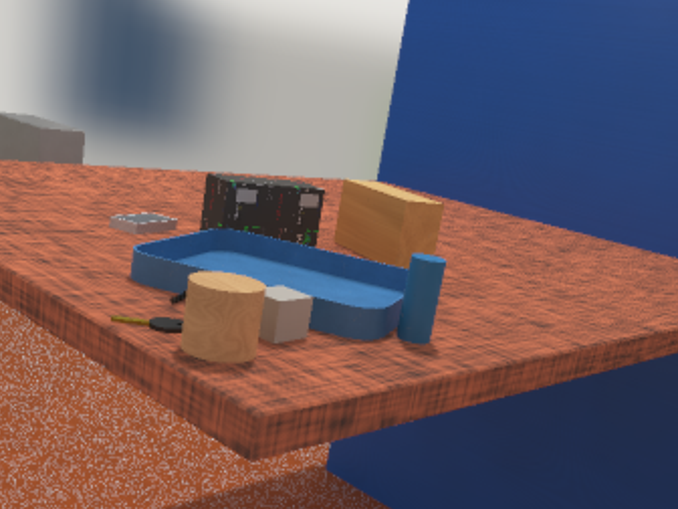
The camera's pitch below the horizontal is 11°.
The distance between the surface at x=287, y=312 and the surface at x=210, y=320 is 7.8 cm.
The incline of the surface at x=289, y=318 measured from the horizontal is 90°.
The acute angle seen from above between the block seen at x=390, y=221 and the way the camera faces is 31°.
